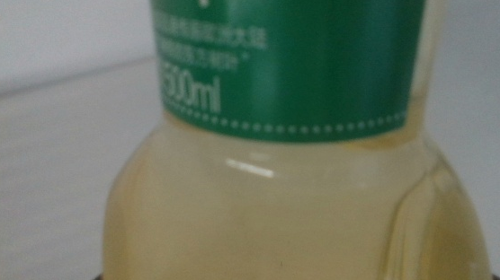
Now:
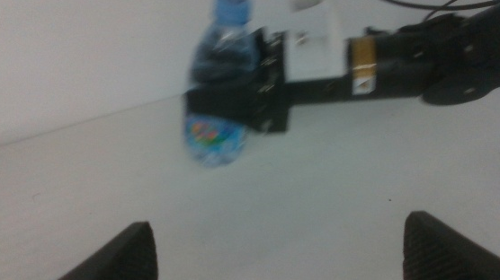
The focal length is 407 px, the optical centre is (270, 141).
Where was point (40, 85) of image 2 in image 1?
[125, 4]
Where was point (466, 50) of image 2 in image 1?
moved
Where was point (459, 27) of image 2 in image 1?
moved
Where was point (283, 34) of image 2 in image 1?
moved
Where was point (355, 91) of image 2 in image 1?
moved
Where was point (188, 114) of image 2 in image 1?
moved
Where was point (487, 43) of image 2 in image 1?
moved
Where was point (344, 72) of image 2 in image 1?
moved
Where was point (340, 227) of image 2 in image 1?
out of view
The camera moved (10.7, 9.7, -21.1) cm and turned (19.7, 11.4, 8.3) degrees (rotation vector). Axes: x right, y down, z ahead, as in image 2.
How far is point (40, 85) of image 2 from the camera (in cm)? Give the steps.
In image 1: (125, 4)
Lens distortion: small
With the camera's turn undone = (125, 4) rotated by (-19.7, -11.4, -8.3) degrees = (25, 172)
Shift in y = 172 − 85 = 87 px
Pixels from centre = 172 − 141 = 31 px
Depth = (focal length × move down − pixels from centre × move ahead) ÷ shift = (407 × 9.7 − 31 × (-21.1)) ÷ 87 = (3947.9 − (-654.1)) ÷ 87 = 4602 ÷ 87 = 52.9 cm
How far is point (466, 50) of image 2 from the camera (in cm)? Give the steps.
In image 1: it moved, so can't triangulate
Estimated depth ≈ 32.0 cm
